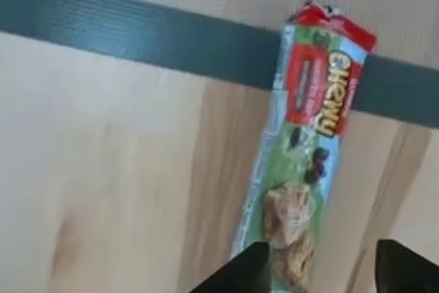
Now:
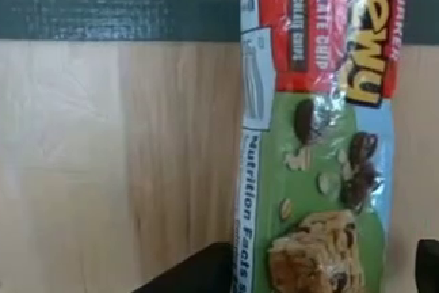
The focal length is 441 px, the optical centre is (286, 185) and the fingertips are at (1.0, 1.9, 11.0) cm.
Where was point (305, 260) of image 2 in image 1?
[281, 203]
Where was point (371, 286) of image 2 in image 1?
[312, 228]
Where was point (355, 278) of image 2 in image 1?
[304, 221]
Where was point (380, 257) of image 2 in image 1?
[319, 213]
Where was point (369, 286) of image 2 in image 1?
[310, 228]
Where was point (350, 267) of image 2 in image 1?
[302, 214]
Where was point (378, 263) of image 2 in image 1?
[318, 217]
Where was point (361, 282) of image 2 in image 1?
[307, 224]
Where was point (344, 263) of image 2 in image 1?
[300, 211]
